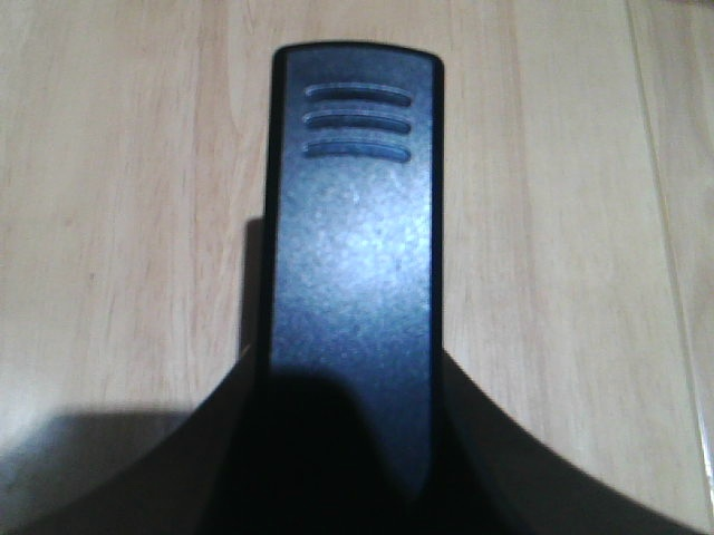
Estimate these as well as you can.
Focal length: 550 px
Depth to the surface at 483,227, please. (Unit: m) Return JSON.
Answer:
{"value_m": 0.180}
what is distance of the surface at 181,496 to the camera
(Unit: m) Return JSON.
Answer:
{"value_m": 0.064}
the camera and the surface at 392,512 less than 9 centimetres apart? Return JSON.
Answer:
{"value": true}
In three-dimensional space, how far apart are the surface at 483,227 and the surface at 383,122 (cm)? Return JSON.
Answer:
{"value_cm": 10.6}
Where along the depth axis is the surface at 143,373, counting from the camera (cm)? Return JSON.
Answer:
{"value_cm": 15.6}
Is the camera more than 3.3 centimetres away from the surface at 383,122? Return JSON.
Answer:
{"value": true}
